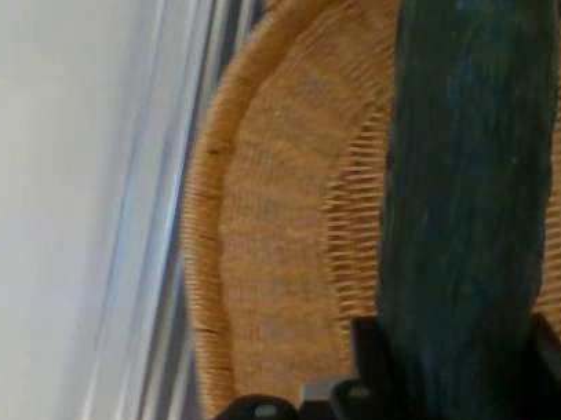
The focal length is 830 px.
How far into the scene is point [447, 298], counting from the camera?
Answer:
0.152 m
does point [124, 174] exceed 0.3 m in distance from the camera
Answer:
yep
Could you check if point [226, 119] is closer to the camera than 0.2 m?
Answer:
nope
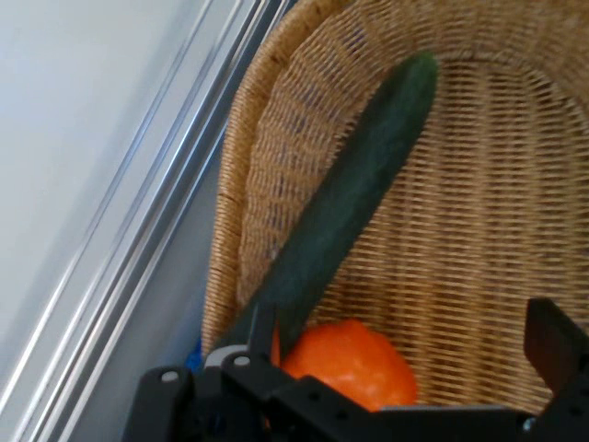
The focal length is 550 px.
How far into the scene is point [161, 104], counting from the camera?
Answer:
0.496 m
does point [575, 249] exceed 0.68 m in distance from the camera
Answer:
nope
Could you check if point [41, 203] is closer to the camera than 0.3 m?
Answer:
nope
